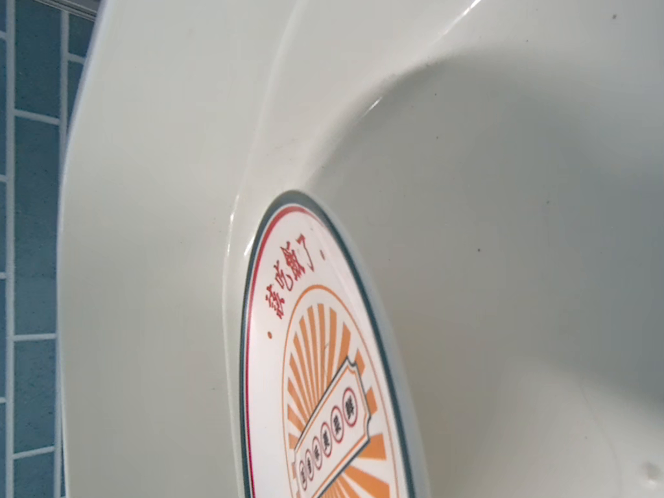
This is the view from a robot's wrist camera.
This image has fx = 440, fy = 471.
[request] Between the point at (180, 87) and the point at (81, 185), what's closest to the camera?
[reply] The point at (180, 87)
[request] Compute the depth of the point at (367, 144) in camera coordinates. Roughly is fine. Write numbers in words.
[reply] Seven inches
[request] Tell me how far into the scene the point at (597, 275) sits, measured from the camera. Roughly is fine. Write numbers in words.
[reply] Four inches
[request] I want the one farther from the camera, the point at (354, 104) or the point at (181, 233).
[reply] The point at (181, 233)
